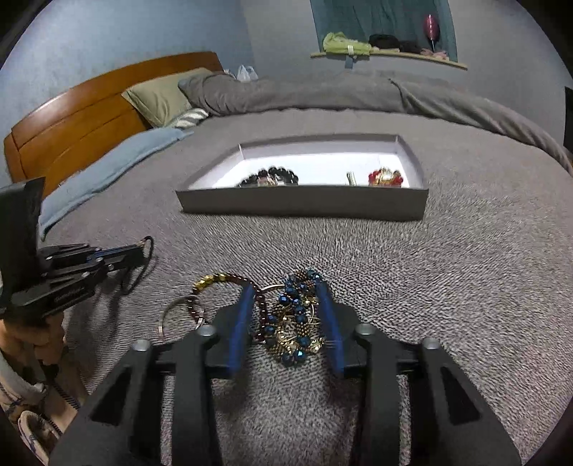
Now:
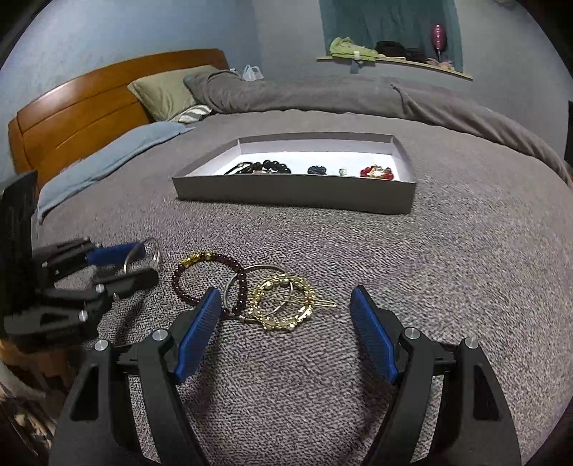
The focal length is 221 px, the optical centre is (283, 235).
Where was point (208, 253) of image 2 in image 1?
[223, 274]
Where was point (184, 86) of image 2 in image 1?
[179, 91]
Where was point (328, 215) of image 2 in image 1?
[341, 226]
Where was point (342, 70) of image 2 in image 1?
[337, 66]
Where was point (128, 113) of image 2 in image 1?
[124, 121]
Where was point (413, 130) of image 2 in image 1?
[415, 126]
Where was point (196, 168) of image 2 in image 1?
[198, 178]
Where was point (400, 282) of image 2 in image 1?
[418, 294]
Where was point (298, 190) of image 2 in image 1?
[310, 201]
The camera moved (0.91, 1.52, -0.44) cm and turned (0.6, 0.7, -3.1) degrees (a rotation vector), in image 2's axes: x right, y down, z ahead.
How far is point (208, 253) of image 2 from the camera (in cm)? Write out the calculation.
Match in image 1: (223, 274)
Lens distortion: small
With the camera's turn undone = (223, 274) rotated by (-0.6, -0.7, 3.1) degrees = (218, 273)
Shift in y = 273 - 253 = 20 px
Pixels from centre = 273 - 235 = 38 px
Depth = (focal length * move down - pixels from centre * move ahead) / shift = (221 * 1.52 - 38 * (-0.44)) / 20 = (335.92 - (-16.72)) / 20 = 352.64 / 20 = 17.6 cm
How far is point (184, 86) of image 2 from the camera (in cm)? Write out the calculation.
Match in image 1: (179, 91)
Lens distortion: too large to triangulate
Depth by eye ≈ 97.8 cm
